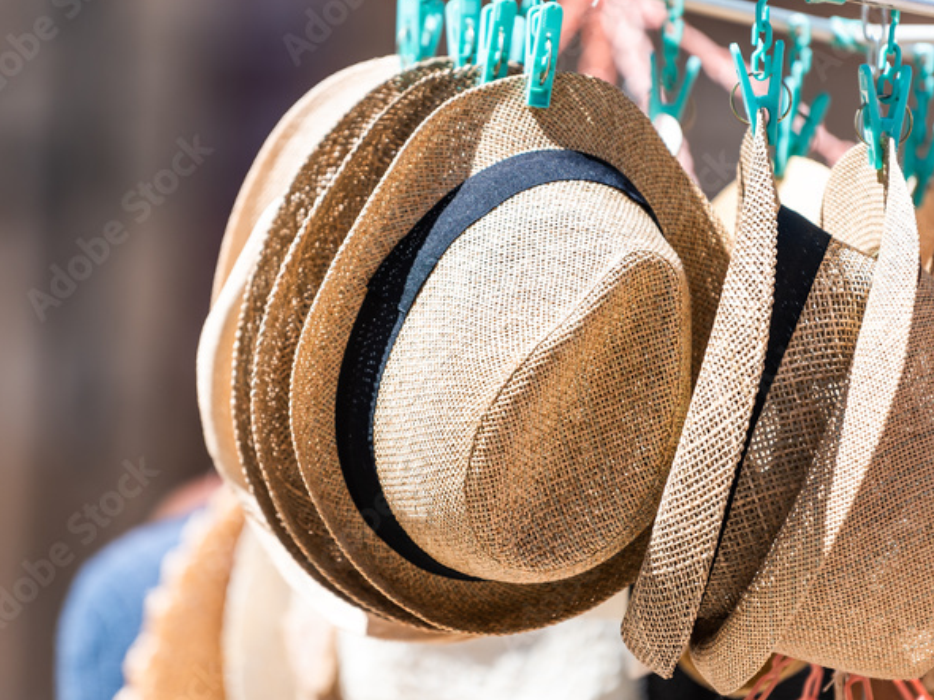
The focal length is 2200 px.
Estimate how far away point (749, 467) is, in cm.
92.4
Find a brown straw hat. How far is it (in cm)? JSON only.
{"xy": [254, 308], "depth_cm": 102.9}
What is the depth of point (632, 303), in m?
0.94
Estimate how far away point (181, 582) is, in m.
1.35
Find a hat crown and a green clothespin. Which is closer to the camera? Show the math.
Hat crown: at (539, 388), depth ≈ 93.2 cm
Green clothespin: at (801, 111), depth ≈ 126.6 cm
Comparison: 93.2 < 126.6
Answer: hat crown
